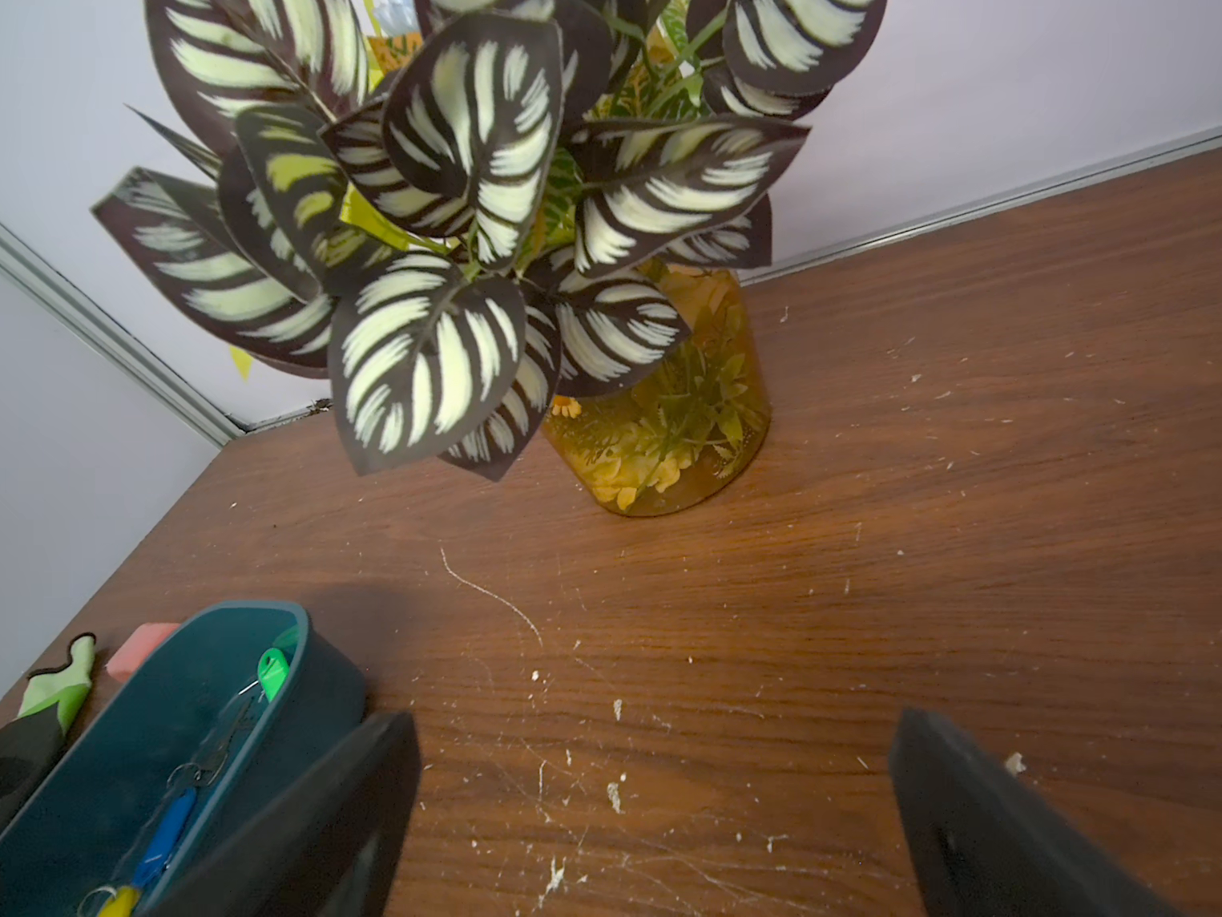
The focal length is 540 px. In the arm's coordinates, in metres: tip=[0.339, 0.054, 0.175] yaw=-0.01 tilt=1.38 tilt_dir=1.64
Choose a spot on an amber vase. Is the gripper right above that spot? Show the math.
Amber vase: at (671, 421)
Where the gripper would land: below the picture
Gap right in the picture ~ -0.017 m
Gap up in the picture ~ 0.206 m
Picture right, in the arm's axes = (cos(yaw), sin(yaw)) = (cos(-0.01), sin(-0.01)) = (1.000, -0.010)
Picture up, in the arm's axes = (-sin(yaw), cos(yaw)) = (0.010, 1.000)
Move = gap right * picture right + gap up * picture up = -0.017 * (1.000, -0.010) + 0.206 * (0.010, 1.000) = (-0.015, 0.206) m
Goal = tip + move = (0.339, 0.054) + (-0.015, 0.206) = (0.324, 0.260) m
Length of the move = sqrt((-0.015)**2 + 0.206**2) = 0.207 m
Lined up (within 0.02 m)? 0.207 >= 0.02, so no
